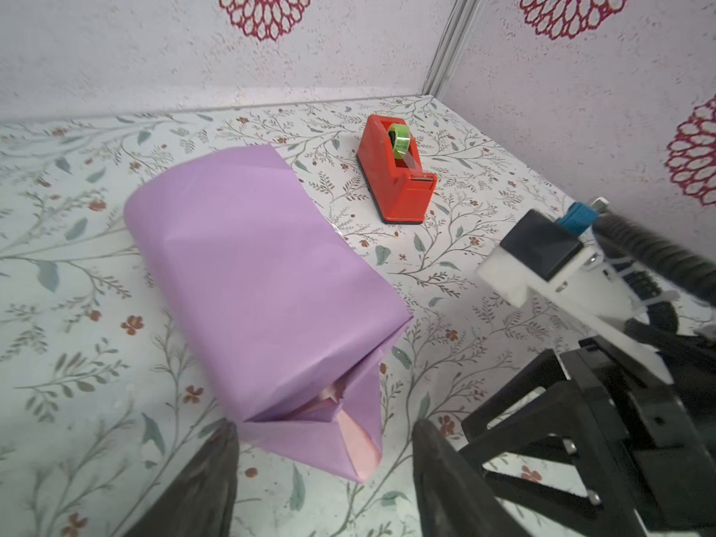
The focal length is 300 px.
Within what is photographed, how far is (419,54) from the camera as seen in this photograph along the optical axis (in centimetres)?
72.7

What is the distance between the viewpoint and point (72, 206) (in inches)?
11.23

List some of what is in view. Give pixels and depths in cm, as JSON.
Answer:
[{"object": "red tape dispenser", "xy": [397, 171], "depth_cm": 39.9}]

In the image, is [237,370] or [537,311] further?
[537,311]

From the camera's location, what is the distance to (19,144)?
1.027ft

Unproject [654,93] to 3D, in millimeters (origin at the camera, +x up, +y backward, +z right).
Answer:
(266, -537, 480)

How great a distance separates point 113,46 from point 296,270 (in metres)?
0.440

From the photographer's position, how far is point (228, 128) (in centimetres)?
44.3

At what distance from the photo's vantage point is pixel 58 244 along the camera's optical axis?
10.15 inches

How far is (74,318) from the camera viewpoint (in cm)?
22.6

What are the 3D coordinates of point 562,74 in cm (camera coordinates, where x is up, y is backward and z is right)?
(34.9, -61.4, 38.9)

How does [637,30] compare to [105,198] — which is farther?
[637,30]

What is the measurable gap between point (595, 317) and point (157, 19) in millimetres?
578

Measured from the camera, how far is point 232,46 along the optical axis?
0.471 metres

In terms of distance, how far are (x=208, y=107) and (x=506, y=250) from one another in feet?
1.765

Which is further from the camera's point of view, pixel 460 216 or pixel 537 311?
pixel 460 216

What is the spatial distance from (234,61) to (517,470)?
633 mm

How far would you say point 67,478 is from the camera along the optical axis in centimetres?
17.2
